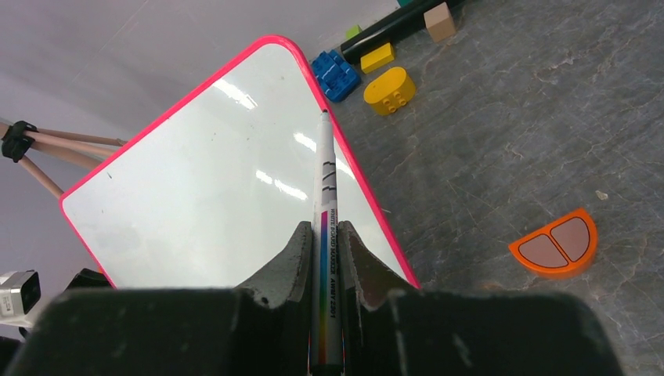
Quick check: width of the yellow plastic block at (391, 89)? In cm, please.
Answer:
5.9 cm
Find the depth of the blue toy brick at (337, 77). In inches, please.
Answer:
20.5 in
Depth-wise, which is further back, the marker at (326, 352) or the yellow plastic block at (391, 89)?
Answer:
the yellow plastic block
